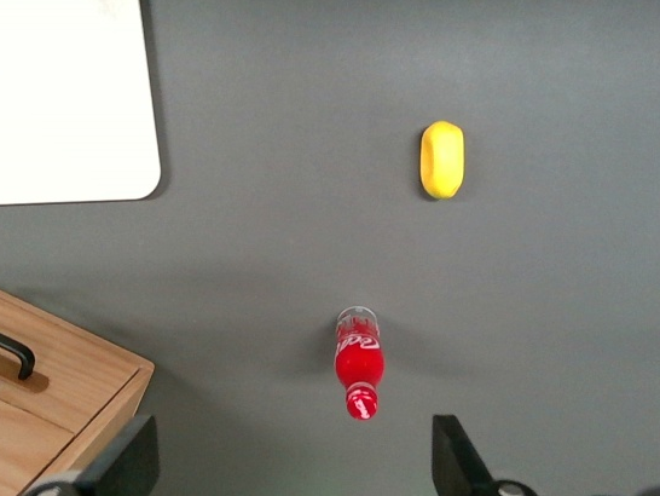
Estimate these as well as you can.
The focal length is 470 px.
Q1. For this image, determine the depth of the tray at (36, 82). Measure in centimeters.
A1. 52.8

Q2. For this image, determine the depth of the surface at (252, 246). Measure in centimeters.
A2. 56.8

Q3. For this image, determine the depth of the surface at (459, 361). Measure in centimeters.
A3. 59.8

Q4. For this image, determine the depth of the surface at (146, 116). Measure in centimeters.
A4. 53.3

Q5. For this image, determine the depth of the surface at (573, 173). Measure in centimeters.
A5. 54.3

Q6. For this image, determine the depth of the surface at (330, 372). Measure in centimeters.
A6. 60.5

